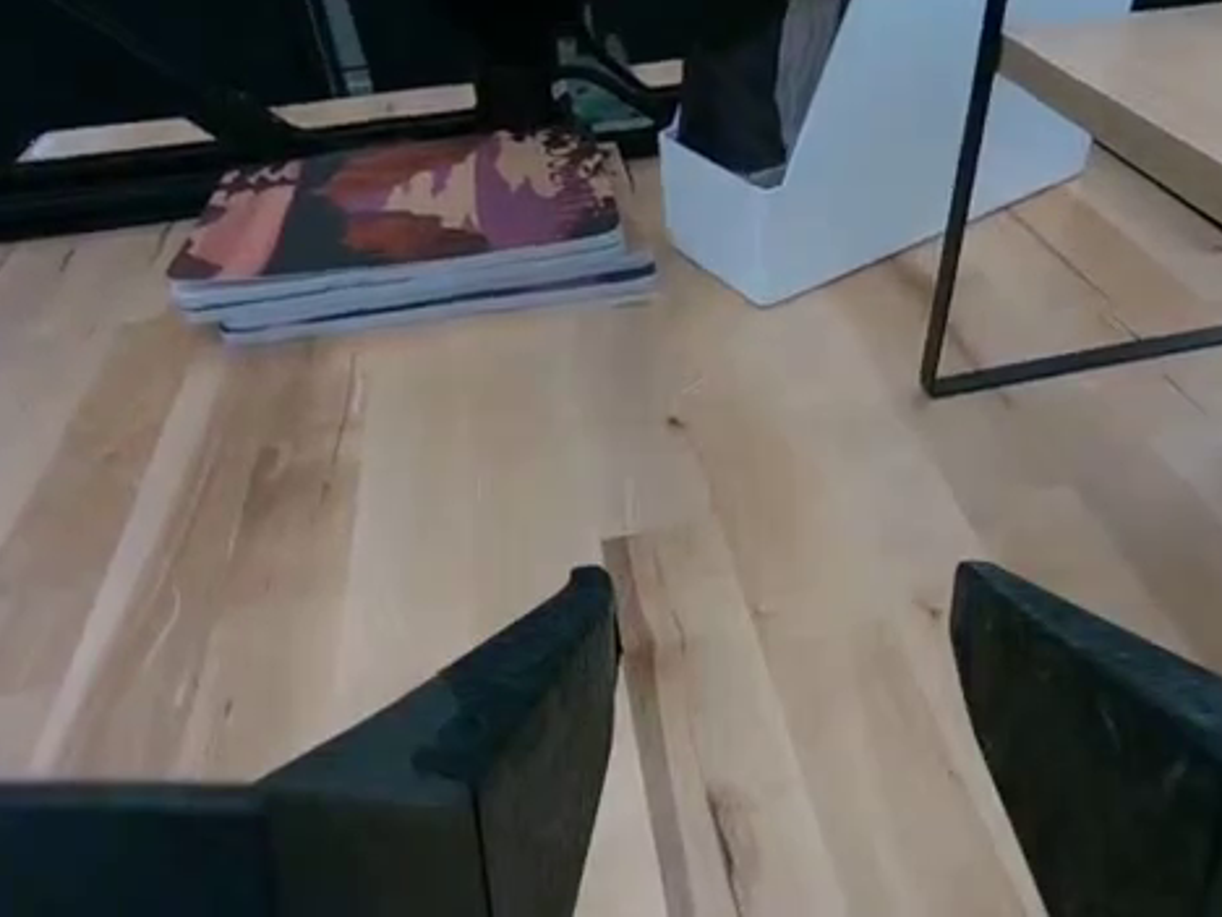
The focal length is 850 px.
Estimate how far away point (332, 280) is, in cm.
40.1
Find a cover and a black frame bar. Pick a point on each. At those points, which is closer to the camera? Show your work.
Cover: pixel (403, 202), depth ≈ 45.4 cm
Black frame bar: pixel (1139, 351), depth ≈ 38.0 cm
Comparison: 38.0 < 45.4
Answer: black frame bar
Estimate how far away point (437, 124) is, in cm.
55.4
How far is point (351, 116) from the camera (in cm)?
63.5
